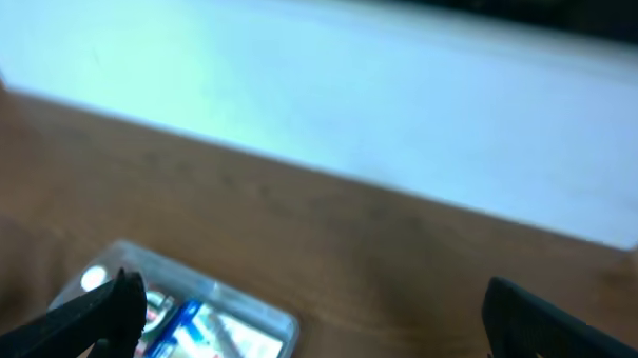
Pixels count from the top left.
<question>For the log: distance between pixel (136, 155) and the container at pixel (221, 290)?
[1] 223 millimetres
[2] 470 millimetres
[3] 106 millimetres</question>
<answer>[2] 470 millimetres</answer>
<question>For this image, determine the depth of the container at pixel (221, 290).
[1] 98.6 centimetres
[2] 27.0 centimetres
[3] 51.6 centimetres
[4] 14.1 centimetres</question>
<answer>[3] 51.6 centimetres</answer>
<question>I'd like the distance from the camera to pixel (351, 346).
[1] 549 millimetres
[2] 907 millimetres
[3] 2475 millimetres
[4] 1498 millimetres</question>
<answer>[1] 549 millimetres</answer>
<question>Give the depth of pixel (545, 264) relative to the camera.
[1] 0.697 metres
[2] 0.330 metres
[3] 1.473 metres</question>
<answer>[1] 0.697 metres</answer>
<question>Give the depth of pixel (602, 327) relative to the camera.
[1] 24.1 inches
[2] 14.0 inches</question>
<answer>[1] 24.1 inches</answer>
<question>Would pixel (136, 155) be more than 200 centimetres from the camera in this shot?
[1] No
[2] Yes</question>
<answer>[1] No</answer>
